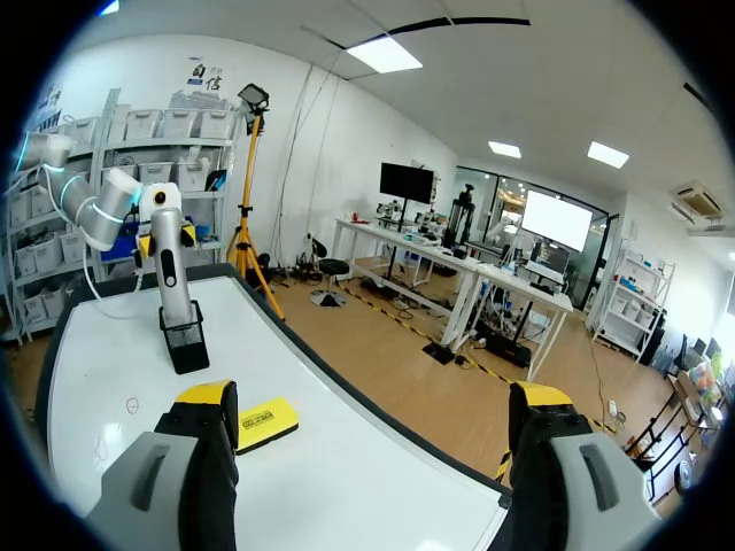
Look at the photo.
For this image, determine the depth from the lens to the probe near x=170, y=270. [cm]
25.5 cm from the camera.
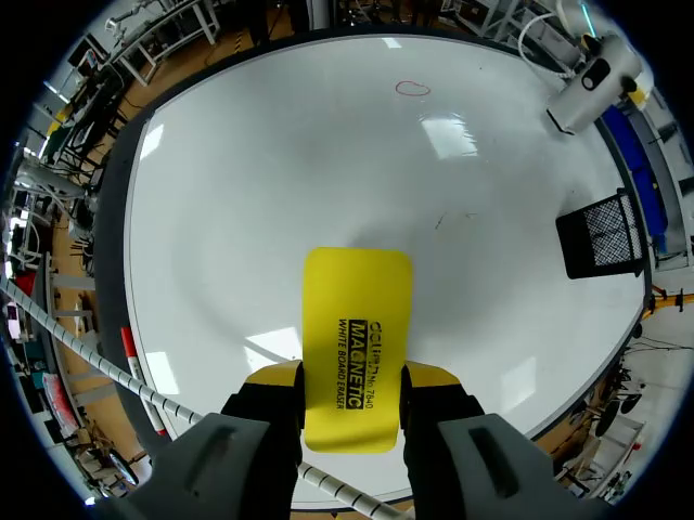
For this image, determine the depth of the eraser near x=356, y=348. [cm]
9.1 cm from the camera.
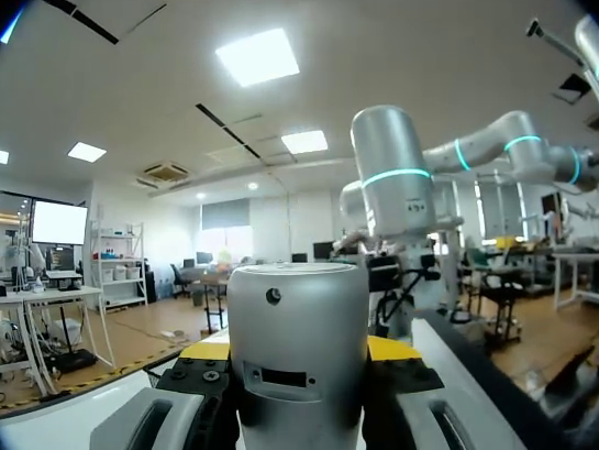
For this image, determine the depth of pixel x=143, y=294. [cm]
399.0 cm from the camera.
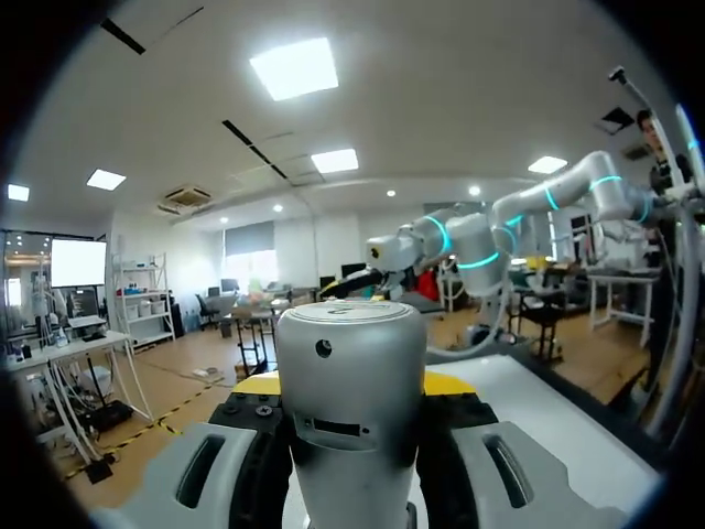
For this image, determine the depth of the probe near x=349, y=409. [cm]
6.3 cm from the camera.
